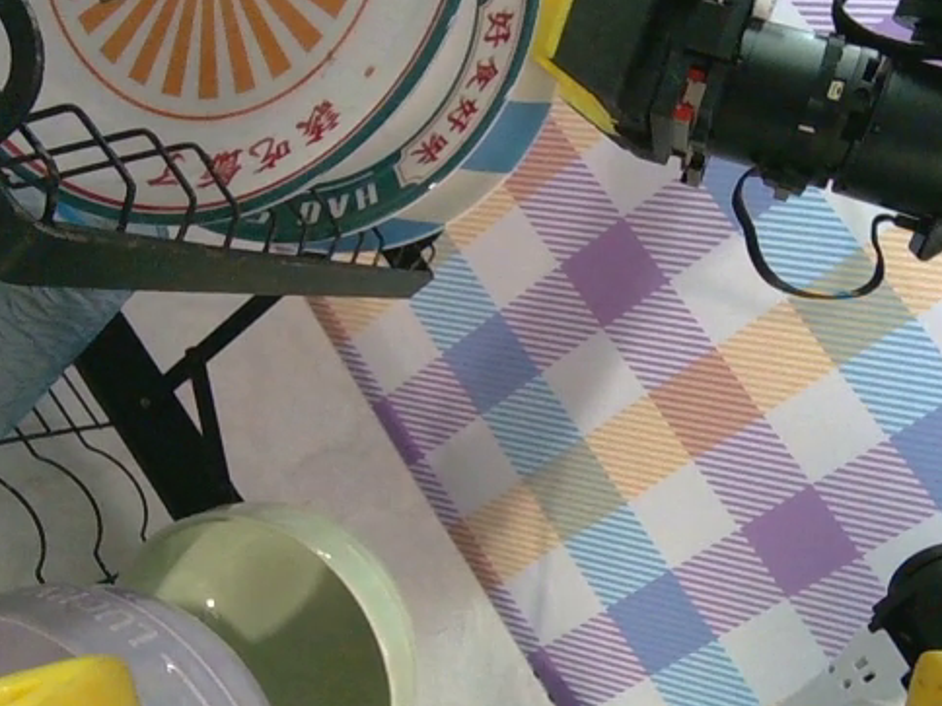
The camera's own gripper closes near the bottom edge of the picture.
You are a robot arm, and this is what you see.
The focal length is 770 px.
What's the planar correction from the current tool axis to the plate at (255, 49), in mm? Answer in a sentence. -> Move 82 millimetres left and 69 millimetres up.
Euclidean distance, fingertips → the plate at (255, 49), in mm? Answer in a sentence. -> It measures 226 millimetres.
